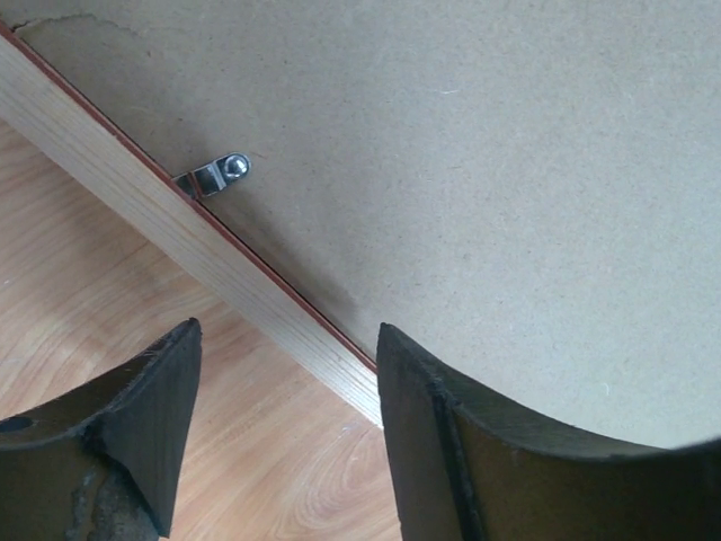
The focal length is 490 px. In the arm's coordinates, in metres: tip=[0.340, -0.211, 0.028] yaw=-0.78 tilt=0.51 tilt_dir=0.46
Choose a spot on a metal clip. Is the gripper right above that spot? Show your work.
Metal clip: at (201, 183)
Where the gripper would land: (282, 319)
Error right in the picture ≈ -0.023 m
Error up in the picture ≈ 0.043 m
Picture right, in the arm's axes = (cos(yaw), sin(yaw)) = (cos(-0.78), sin(-0.78)) = (0.711, -0.703)
Picture up, in the arm's axes = (-sin(yaw), cos(yaw)) = (0.703, 0.711)
Move = error right * picture right + error up * picture up = -0.023 * (0.711, -0.703) + 0.043 * (0.703, 0.711) = (0.014, 0.047) m
New position = tip + move = (0.340, -0.211) + (0.014, 0.047) = (0.354, -0.164) m
Distance to move = sqrt(0.014^2 + 0.047^2) = 0.049 m
Lined up (within 0.02 m)? 0.049 >= 0.02, so no
